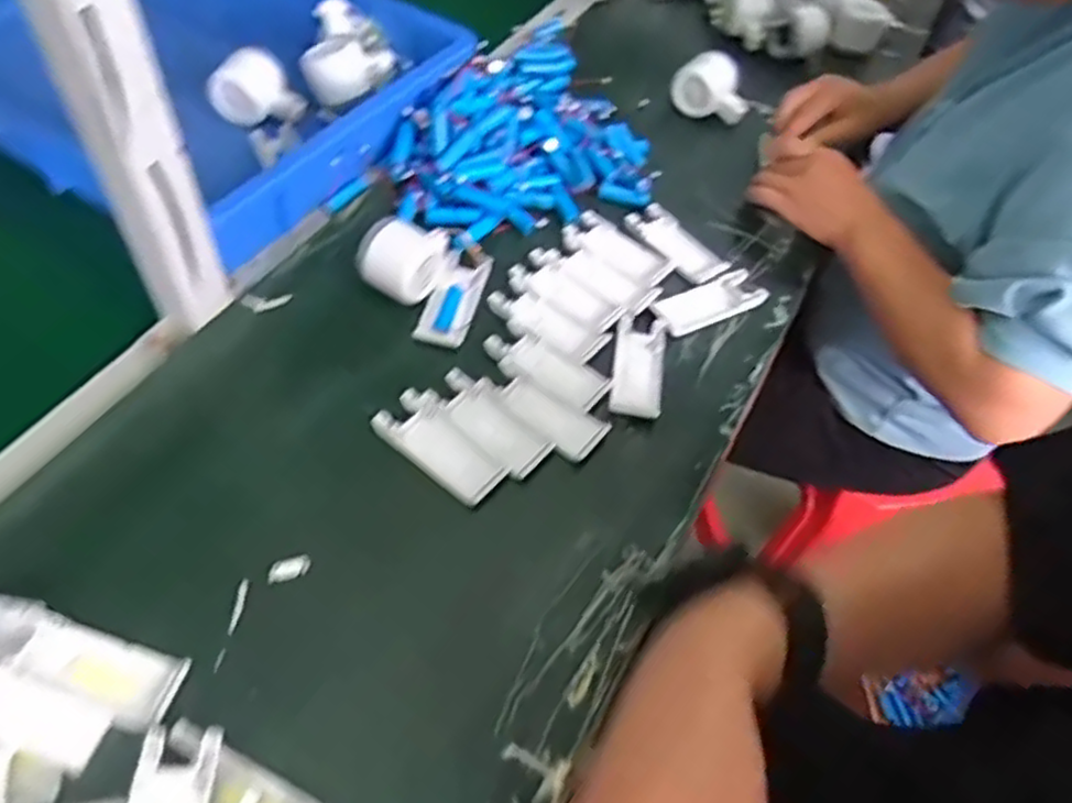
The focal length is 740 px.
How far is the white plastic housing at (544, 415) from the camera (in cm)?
58.1
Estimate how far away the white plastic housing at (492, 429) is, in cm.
56.5
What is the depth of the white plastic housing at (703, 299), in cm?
67.0
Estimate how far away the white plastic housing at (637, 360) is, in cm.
61.9
